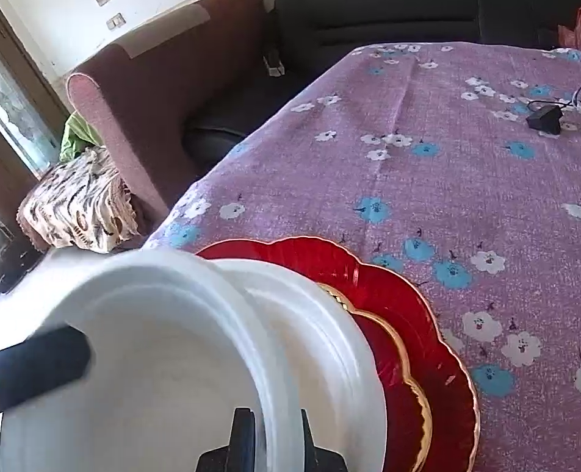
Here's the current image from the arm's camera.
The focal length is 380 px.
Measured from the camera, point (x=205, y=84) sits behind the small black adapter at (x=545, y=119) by 1077mm.
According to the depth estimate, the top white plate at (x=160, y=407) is 134mm from the camera.
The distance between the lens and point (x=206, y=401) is 132mm.
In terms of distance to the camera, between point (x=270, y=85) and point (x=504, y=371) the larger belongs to point (x=270, y=85).
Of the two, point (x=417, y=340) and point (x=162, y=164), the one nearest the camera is point (x=417, y=340).
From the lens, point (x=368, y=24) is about 1239mm away.
